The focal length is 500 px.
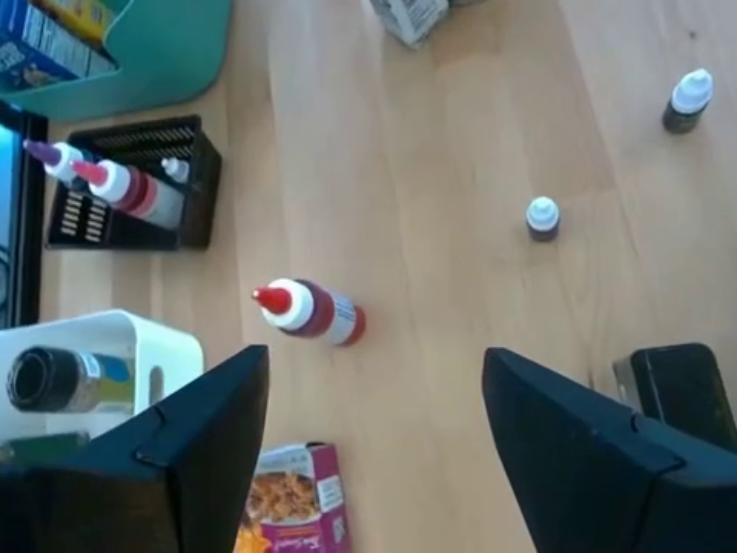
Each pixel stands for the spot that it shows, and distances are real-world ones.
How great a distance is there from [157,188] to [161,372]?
0.472 ft

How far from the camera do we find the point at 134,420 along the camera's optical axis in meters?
0.067

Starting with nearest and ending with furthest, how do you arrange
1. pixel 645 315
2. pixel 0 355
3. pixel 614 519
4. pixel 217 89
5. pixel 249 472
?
pixel 614 519 < pixel 249 472 < pixel 645 315 < pixel 0 355 < pixel 217 89

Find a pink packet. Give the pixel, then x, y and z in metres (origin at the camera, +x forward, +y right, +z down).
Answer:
[292, 492], at (0.308, -0.048, 0.136)

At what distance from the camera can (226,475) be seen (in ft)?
0.247

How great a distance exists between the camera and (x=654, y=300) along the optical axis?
1.002 ft

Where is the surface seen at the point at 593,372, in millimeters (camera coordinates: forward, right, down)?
(307, 134, 57)

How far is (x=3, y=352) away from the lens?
0.393 m

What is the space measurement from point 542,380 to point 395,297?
10.63 inches

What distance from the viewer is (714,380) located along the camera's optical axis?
0.717 feet

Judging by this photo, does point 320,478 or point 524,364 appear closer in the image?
point 524,364

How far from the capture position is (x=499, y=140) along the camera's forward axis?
35.8 centimetres

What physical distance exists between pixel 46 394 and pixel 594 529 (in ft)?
1.122

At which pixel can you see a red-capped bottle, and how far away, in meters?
(312, 312), 0.286 meters

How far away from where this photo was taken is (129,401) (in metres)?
0.371

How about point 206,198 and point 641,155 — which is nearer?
point 641,155

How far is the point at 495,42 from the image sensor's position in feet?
1.232

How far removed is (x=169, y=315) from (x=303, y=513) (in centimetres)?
21.2

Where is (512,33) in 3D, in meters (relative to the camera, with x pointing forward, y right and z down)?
(0.373, 0.104, -0.178)
